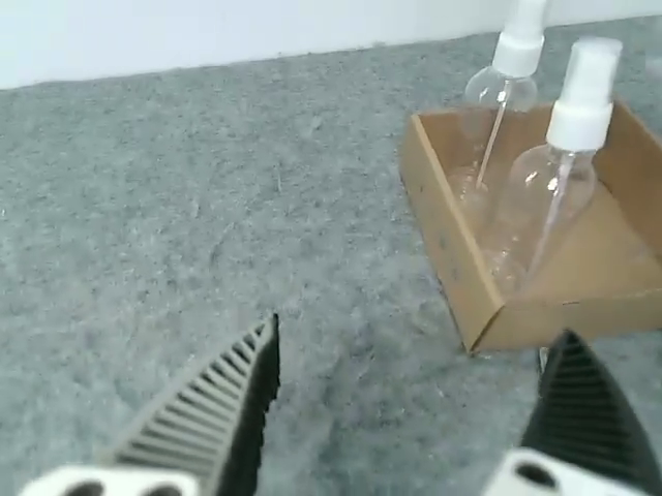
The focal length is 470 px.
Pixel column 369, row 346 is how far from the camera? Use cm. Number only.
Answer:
28.3
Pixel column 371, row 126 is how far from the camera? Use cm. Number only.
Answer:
42.4
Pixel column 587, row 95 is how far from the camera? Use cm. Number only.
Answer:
21.9
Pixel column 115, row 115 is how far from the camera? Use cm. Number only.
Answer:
43.1
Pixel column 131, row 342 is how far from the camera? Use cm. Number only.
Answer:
28.4
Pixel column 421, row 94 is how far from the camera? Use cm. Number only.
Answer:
45.2
